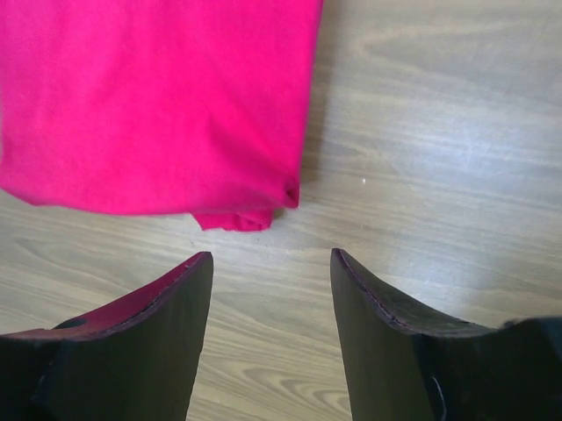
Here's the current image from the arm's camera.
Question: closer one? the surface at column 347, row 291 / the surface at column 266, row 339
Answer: The surface at column 347, row 291

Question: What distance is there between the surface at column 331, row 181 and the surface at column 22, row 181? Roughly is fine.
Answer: 24 centimetres

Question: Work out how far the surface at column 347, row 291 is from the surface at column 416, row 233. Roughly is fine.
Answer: 16 centimetres

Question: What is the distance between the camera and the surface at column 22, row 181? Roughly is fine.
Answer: 27 centimetres

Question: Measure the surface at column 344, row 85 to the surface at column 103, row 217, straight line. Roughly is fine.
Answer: 24 centimetres

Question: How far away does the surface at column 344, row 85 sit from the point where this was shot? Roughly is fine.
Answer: 24 centimetres

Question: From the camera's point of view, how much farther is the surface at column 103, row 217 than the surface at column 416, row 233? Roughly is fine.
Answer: 7 centimetres

